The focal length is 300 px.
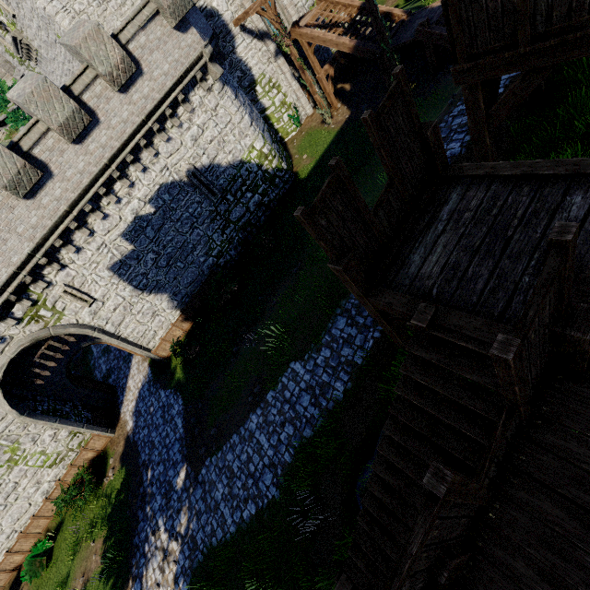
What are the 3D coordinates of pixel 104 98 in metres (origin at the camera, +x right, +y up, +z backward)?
(-8.14, 8.42, -12.62)

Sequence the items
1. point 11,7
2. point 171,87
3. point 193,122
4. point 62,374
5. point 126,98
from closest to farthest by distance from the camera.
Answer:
1. point 126,98
2. point 171,87
3. point 193,122
4. point 62,374
5. point 11,7

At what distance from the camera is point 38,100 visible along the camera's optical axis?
1105 cm

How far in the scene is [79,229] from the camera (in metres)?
13.6

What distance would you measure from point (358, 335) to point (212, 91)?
1503 centimetres

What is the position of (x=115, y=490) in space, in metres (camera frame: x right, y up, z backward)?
(-8.89, -9.71, -14.62)

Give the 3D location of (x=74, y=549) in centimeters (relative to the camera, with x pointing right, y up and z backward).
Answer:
(-1062, -1226, -1419)

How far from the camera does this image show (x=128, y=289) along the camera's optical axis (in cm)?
1571

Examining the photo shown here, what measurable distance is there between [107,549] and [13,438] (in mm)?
7005

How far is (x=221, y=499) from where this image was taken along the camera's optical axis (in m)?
10.7

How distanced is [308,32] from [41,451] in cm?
2803

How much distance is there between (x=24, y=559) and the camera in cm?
1599

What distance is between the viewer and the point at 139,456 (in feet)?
48.9

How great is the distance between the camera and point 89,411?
17828 millimetres

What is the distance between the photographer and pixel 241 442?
36.3ft

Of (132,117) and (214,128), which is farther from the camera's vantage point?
(214,128)

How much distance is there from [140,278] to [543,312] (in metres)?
17.1

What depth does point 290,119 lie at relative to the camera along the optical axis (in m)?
23.1

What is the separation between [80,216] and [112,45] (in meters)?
7.11

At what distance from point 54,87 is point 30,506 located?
20.2 m

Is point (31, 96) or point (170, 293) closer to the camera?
point (31, 96)

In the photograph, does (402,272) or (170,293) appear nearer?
(402,272)

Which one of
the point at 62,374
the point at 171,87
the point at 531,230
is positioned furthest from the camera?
the point at 62,374
